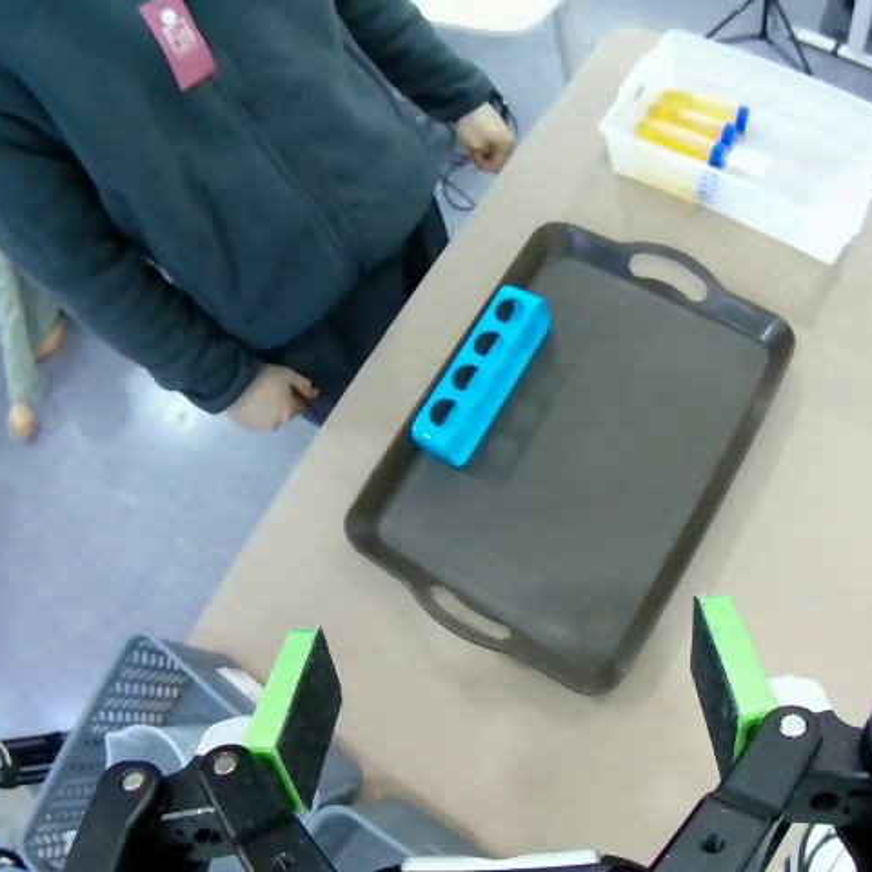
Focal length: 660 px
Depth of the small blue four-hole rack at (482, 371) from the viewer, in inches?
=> Approximately 23.0in.
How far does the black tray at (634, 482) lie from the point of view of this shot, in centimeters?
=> Approximately 57.7cm.
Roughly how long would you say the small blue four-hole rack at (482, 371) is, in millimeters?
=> Approximately 177mm.
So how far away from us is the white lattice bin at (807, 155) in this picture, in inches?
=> Approximately 25.5in.
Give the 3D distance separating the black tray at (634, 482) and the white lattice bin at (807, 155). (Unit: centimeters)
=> Approximately 45.9cm.
